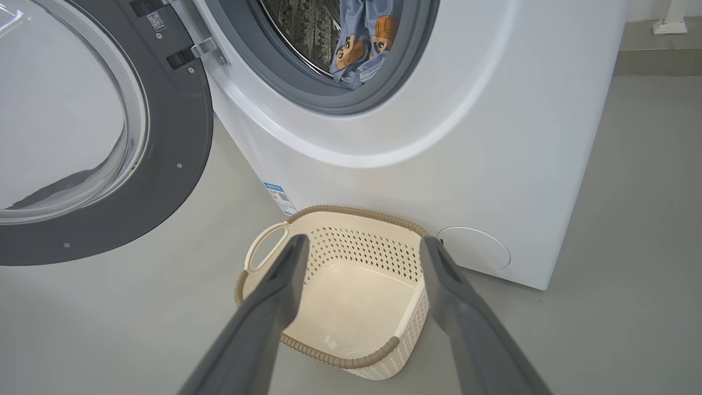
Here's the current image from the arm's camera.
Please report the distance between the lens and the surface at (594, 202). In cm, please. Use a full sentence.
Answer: From the viewpoint of this photo, the surface at (594, 202) is 44.4 cm away.
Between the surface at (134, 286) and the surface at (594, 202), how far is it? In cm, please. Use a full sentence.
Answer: Going straight from the surface at (594, 202) to the surface at (134, 286) covers 96.5 cm.
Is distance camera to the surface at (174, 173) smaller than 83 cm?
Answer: yes
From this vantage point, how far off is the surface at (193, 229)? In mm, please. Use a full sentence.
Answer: The range from the camera to the surface at (193, 229) is 770 mm.
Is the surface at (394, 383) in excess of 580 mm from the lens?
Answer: no
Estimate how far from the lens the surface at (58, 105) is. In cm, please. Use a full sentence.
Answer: The depth of the surface at (58, 105) is 32.3 cm.
